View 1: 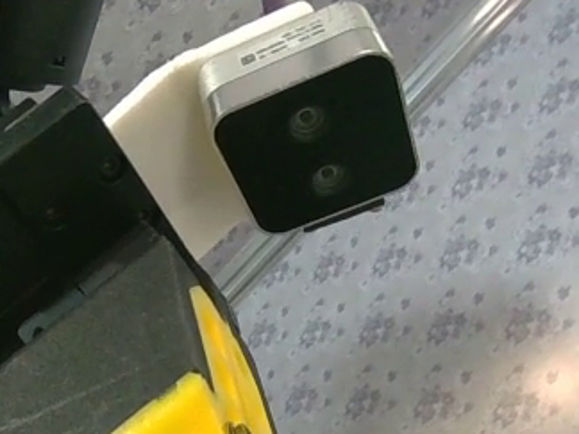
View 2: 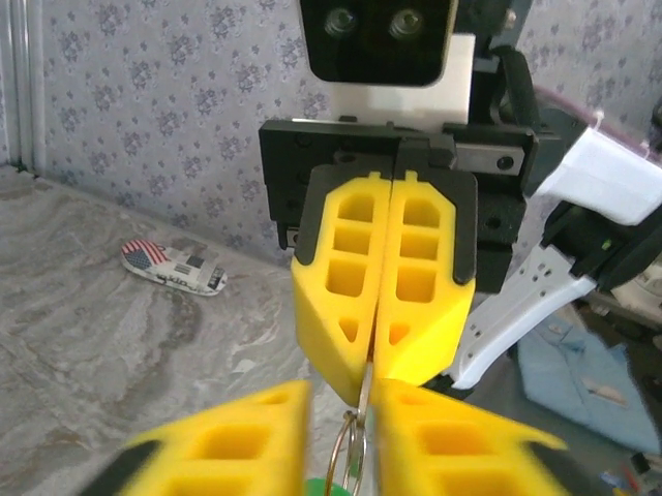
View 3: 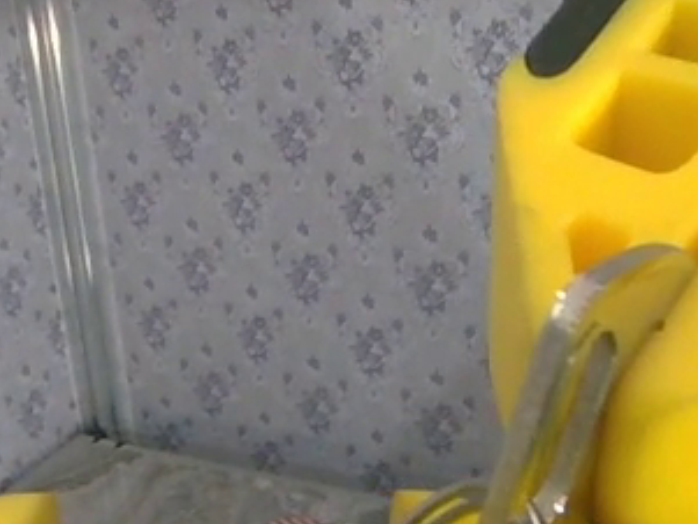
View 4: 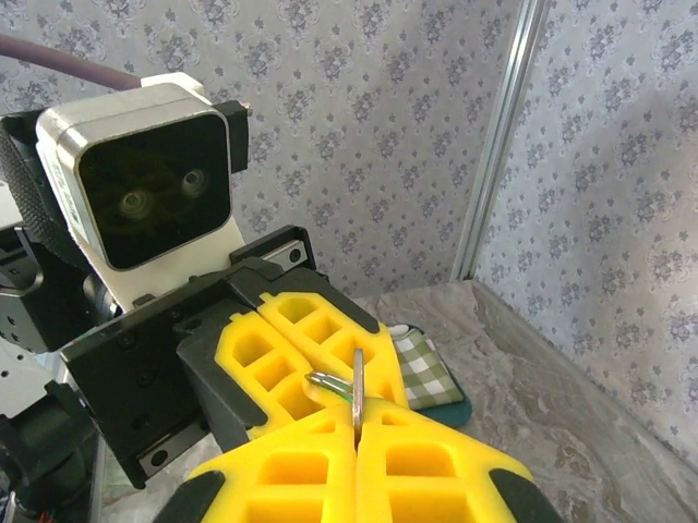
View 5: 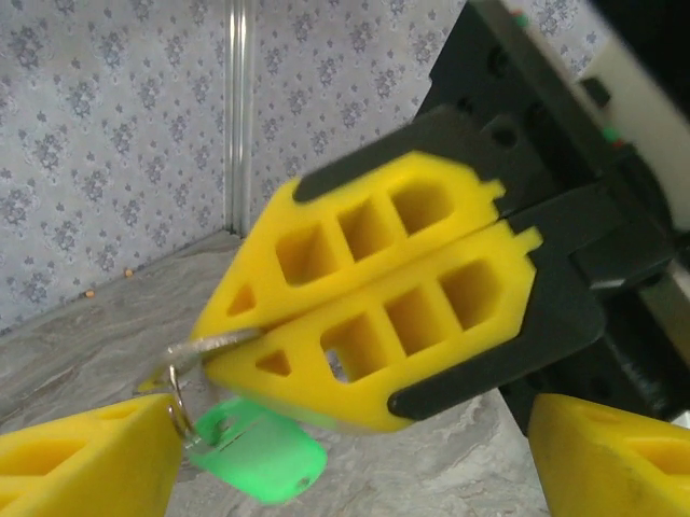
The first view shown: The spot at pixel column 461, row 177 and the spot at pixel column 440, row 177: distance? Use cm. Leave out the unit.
2.7
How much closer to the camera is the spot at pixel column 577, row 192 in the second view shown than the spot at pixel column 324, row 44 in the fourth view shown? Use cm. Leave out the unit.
31.9
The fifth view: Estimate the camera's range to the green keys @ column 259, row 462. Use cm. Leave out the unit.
8.6
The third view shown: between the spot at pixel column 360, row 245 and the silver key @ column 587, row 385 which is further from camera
spot at pixel column 360, row 245
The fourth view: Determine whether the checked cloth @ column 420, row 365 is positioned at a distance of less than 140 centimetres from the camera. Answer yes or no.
Yes.
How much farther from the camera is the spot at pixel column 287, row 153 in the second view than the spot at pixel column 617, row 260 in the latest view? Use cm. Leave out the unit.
7.6
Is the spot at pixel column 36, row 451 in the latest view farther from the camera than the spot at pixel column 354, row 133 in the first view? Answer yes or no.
No.
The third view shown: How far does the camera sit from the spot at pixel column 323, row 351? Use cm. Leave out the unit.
85.0
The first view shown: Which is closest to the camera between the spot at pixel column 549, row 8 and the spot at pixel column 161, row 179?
spot at pixel column 161, row 179
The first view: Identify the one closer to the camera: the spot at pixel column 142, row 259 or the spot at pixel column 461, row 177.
spot at pixel column 142, row 259
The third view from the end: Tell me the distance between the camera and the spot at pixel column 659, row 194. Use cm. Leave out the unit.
7.7
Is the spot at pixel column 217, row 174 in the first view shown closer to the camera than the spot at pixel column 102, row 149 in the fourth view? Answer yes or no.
No.
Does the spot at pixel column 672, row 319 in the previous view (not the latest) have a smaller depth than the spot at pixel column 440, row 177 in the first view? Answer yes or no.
Yes.
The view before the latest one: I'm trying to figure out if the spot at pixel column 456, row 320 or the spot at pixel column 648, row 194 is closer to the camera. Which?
spot at pixel column 648, row 194
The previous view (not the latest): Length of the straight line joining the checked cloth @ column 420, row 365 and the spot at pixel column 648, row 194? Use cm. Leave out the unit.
42.0
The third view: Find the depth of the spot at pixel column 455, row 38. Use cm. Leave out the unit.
71.3
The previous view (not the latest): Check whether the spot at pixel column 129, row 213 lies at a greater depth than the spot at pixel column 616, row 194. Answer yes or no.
No.
